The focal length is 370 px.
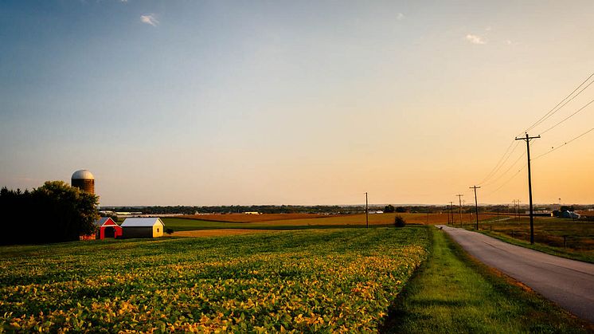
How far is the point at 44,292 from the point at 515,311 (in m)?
14.1

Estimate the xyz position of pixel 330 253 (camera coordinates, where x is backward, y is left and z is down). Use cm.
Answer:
(-2453, -218, 568)

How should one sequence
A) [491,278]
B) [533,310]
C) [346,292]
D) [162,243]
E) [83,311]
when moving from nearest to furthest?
1. [83,311]
2. [346,292]
3. [533,310]
4. [491,278]
5. [162,243]

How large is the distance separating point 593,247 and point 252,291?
166 ft

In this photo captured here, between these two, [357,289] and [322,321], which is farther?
[357,289]

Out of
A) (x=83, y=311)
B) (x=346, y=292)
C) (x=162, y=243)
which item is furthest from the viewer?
(x=162, y=243)

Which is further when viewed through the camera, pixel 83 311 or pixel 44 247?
pixel 44 247

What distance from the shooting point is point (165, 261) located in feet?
76.0

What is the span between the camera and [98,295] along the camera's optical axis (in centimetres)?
957

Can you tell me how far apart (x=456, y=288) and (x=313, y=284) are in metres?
8.56

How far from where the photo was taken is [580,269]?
925 inches

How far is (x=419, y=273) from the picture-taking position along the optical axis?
1964 centimetres

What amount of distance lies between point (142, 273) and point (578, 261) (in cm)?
3042

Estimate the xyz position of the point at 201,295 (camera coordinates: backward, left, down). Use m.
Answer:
(-8.46, 2.18, 2.92)

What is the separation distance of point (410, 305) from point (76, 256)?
30781 mm

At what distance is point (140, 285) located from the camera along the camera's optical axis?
34.7 ft

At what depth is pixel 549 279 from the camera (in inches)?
770

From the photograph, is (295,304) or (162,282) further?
(162,282)

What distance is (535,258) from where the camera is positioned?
97.6ft

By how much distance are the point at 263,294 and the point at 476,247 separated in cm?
3846

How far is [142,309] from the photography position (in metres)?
7.17

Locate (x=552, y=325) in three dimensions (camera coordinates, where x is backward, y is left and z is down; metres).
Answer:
(-10.84, -7.45, 4.62)

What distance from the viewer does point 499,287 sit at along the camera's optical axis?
16.6 meters
